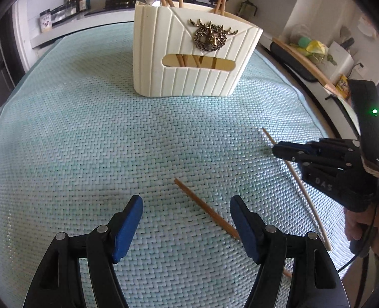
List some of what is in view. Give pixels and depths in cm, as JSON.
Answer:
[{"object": "cream utensil holder", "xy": [191, 60], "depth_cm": 16.2}, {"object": "darker chopstick", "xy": [204, 207], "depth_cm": 13.9}]

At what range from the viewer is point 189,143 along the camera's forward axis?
0.569ft

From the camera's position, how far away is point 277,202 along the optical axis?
0.523ft

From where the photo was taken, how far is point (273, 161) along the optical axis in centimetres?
19.0

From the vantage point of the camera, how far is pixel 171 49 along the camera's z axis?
14.2 cm

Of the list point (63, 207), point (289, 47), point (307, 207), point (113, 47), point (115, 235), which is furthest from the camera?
point (289, 47)

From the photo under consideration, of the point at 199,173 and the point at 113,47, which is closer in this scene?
the point at 199,173

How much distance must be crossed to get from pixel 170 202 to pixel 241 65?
0.641 feet

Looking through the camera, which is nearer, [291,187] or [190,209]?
[190,209]

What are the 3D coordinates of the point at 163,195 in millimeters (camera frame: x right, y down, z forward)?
(-24, 38, 139)

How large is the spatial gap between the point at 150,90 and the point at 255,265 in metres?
0.241

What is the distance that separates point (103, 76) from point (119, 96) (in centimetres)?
7.0

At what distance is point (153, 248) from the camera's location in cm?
11.3

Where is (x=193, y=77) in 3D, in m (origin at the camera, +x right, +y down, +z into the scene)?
(0.006, -0.101, 0.186)

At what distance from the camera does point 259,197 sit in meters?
0.158

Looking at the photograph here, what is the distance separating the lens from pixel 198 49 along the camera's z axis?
148 millimetres

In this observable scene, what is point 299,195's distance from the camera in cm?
17.1

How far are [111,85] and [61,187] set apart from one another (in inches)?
6.43
